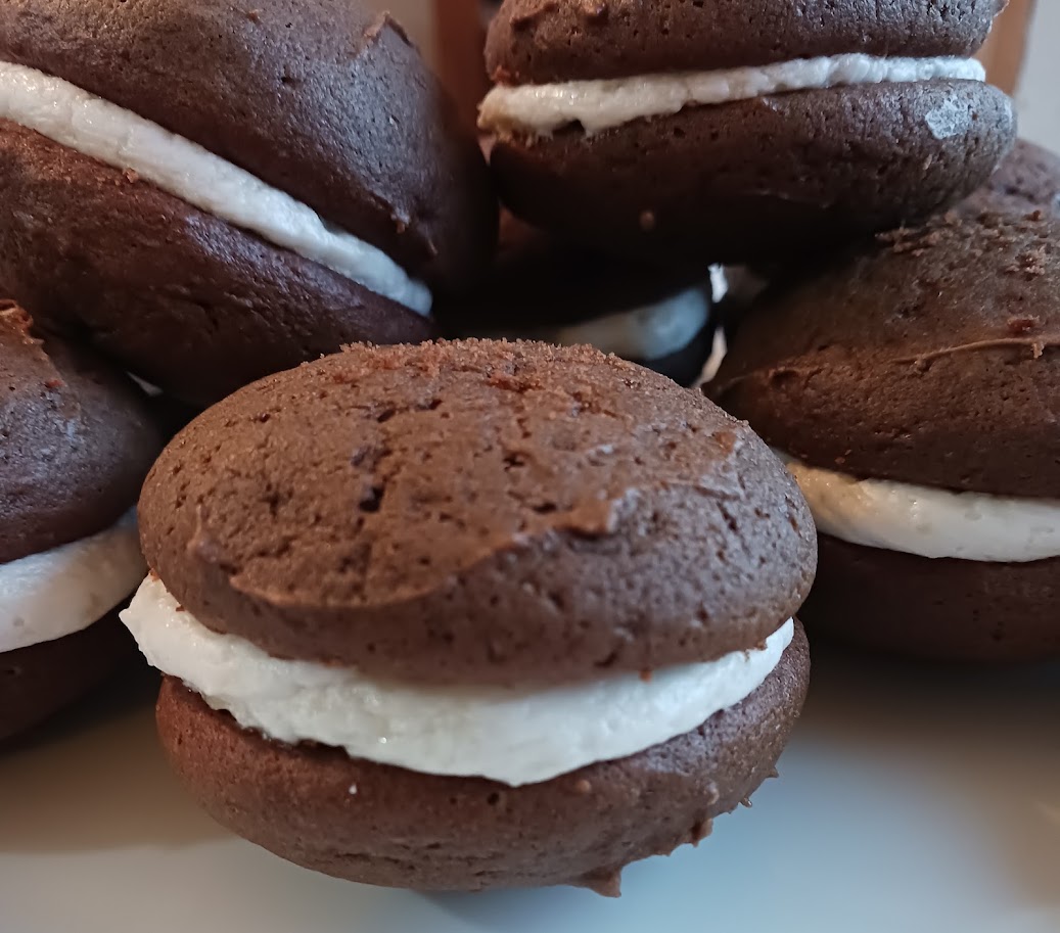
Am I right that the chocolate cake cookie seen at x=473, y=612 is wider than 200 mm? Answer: no
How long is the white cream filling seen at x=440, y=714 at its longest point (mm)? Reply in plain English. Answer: I'd guess 65 mm.
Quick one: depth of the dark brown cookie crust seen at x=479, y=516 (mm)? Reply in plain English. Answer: Maybe 159 mm.
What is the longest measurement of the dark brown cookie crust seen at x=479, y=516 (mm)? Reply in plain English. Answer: About 73 mm.
